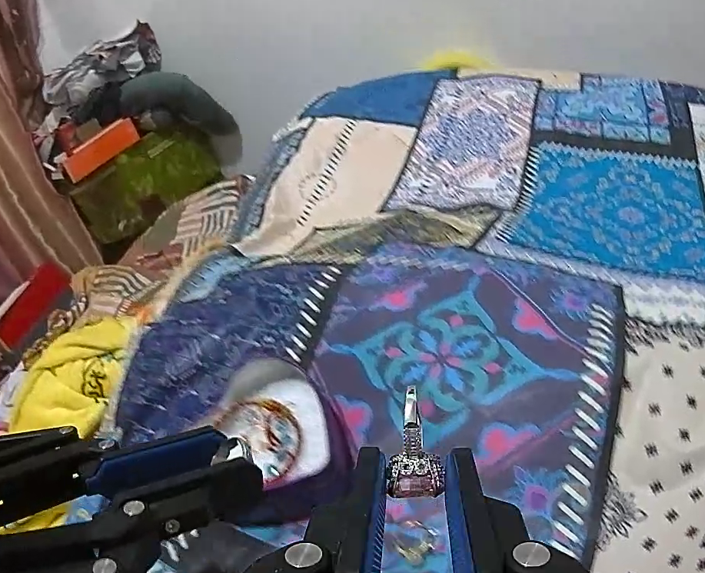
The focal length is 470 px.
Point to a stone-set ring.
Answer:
(414, 477)

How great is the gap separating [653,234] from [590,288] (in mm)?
192

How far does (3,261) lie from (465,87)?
179.1 centimetres

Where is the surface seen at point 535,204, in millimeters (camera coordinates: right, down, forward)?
(211, -100, 523)

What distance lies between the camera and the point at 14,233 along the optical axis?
1560 mm

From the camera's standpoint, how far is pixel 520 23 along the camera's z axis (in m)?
1.18

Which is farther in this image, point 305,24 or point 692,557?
point 305,24

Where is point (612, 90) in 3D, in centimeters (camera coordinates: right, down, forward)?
(38.4, -31.6, 60.7)

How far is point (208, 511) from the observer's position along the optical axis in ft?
0.44

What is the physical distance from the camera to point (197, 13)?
59.56 inches

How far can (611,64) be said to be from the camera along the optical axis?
3.710 feet

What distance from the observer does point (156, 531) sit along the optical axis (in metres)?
0.12

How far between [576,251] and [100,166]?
1.60 m

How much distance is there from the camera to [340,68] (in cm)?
149.3

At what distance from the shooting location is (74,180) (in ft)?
4.76

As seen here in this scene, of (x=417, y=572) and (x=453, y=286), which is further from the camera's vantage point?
(x=453, y=286)

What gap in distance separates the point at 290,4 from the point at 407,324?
1486 millimetres

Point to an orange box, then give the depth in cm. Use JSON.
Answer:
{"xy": [103, 139], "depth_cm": 143.1}

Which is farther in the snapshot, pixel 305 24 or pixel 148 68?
pixel 148 68
